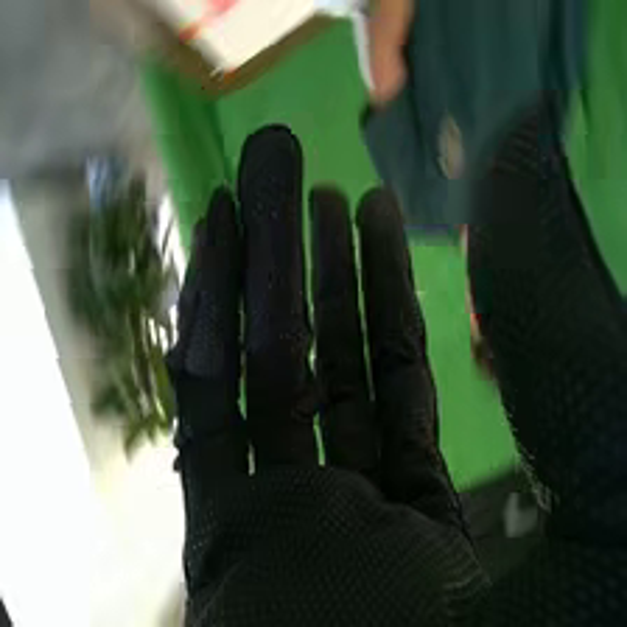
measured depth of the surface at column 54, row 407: 218 centimetres
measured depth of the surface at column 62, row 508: 222 centimetres
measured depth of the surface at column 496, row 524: 228 centimetres
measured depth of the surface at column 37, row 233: 225 centimetres
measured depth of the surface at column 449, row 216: 83 centimetres
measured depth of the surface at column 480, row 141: 76 centimetres
